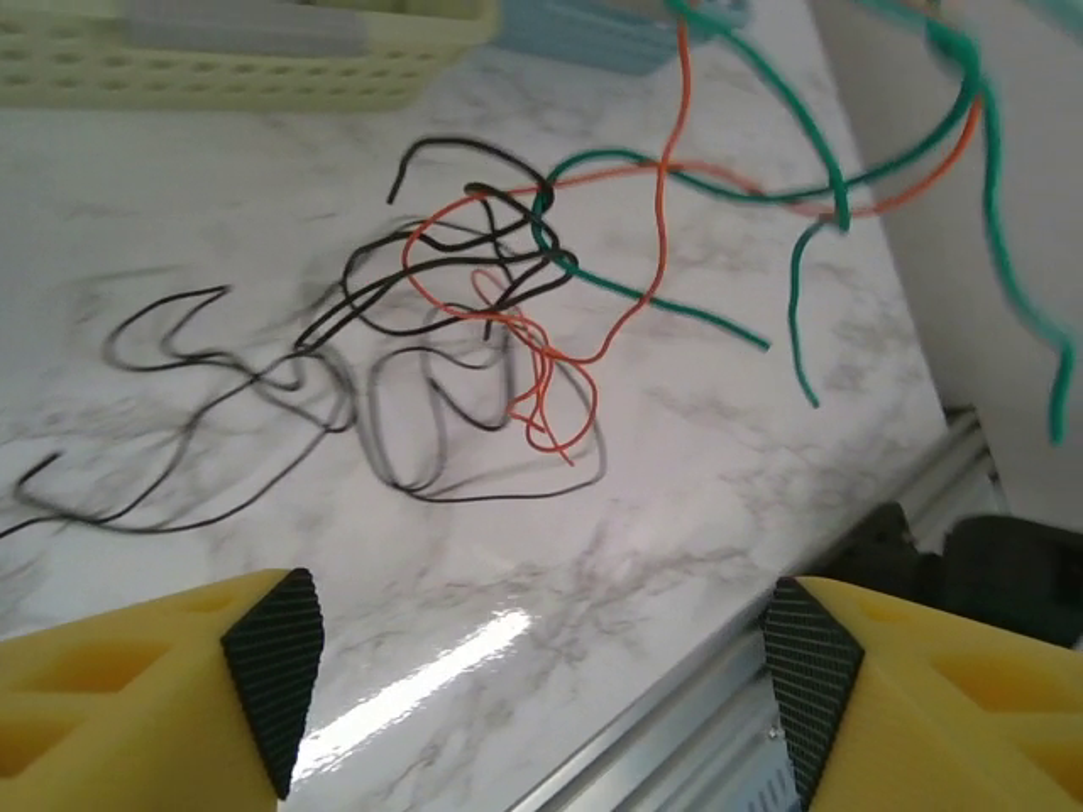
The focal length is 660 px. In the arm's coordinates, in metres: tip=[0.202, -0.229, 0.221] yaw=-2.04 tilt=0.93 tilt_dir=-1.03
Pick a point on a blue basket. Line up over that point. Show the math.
Blue basket: pixel (584, 32)
Spot straight below the gripper: (241, 575)
Error right in the image ≈ 0.142 m
Error up in the image ≈ 0.308 m
Image right, in the arm's axes = (cos(yaw), sin(yaw)) = (cos(-2.04), sin(-2.04)) = (-0.452, -0.892)
Image up, in the arm's axes = (-sin(yaw), cos(yaw)) = (0.892, -0.452)
Move = error right × image right + error up × image up = 0.142 × (-0.452, -0.892) + 0.308 × (0.892, -0.452) = (0.211, -0.266) m
Goal = tip + move = (0.202, -0.229) + (0.211, -0.266) = (0.413, -0.495) m
Length of the move = √(0.211² + (-0.266)²) = 0.340 m
Lined up before the move (within 0.02 m)? 0.340 ≥ 0.02, so no
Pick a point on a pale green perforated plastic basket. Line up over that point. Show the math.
Pale green perforated plastic basket: pixel (65, 51)
Spot straight below the gripper: (241, 575)
Error right in the image ≈ -0.085 m
Error up in the image ≈ 0.170 m
Image right, in the arm's axes = (cos(yaw), sin(yaw)) = (cos(-2.04), sin(-2.04)) = (-0.452, -0.892)
Image up, in the arm's axes = (-sin(yaw), cos(yaw)) = (0.892, -0.452)
Move = error right × image right + error up × image up = -0.085 × (-0.452, -0.892) + 0.170 × (0.892, -0.452) = (0.190, -0.001) m
Goal = tip + move = (0.202, -0.229) + (0.190, -0.001) = (0.392, -0.230) m
Length of the move = √(0.190² + (-0.001)²) = 0.190 m
Lined up before the move (within 0.02 m)? 0.190 ≥ 0.02, so no
